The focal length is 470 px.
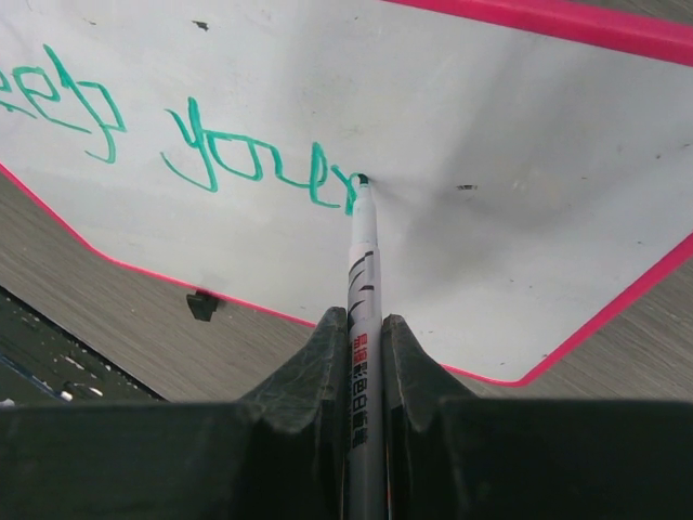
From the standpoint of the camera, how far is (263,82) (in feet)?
0.503

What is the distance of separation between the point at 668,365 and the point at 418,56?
1.081 feet

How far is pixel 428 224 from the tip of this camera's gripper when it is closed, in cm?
5.9

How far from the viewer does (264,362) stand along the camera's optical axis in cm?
40.6

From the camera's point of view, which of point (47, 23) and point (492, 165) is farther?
point (47, 23)

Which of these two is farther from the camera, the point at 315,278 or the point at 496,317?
the point at 315,278

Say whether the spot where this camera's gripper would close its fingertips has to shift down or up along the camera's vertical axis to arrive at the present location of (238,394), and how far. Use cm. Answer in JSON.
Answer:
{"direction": "down", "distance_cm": 9.9}

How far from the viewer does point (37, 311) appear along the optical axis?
1.480ft

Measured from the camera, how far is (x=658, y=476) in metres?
0.030

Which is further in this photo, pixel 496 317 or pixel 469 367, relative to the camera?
pixel 469 367

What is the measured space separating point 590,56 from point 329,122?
3.20 inches

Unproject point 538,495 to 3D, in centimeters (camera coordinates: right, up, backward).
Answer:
(1.3, -1.6, -3.0)

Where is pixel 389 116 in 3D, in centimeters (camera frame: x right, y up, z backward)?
(1.4, 4.5, -14.5)

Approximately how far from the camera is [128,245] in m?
0.346

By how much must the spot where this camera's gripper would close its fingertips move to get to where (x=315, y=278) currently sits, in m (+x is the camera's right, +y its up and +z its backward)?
(-0.025, 0.009, -0.131)

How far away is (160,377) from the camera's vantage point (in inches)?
17.07

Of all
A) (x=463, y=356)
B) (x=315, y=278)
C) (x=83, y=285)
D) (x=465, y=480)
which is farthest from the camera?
(x=83, y=285)

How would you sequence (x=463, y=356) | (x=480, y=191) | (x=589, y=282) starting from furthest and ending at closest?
(x=463, y=356) > (x=589, y=282) > (x=480, y=191)

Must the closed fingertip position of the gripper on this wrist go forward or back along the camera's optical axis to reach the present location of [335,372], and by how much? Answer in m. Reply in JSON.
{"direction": "back", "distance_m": 0.054}

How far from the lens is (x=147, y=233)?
0.312 m

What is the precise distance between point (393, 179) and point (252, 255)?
5.29 inches

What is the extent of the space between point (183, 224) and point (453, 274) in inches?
6.29

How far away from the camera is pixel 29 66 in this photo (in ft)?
0.635

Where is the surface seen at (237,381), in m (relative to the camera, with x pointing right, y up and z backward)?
(-0.095, -0.107, -0.416)

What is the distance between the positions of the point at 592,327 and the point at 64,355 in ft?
1.488

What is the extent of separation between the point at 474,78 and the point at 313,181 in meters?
0.085

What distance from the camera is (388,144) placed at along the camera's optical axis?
157 millimetres
